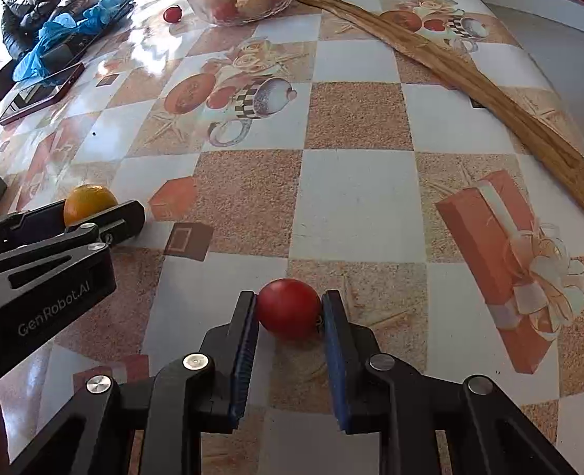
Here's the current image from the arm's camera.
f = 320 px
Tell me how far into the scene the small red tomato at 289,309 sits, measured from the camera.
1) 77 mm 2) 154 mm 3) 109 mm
3) 109 mm
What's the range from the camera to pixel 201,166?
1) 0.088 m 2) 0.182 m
2) 0.182 m
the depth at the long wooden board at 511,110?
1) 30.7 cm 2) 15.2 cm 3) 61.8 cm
2) 15.2 cm
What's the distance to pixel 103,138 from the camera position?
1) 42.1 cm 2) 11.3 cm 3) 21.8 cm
3) 21.8 cm
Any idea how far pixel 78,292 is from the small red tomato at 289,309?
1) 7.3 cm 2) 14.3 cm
1) 7.3 cm
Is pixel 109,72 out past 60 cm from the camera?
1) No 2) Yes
1) No
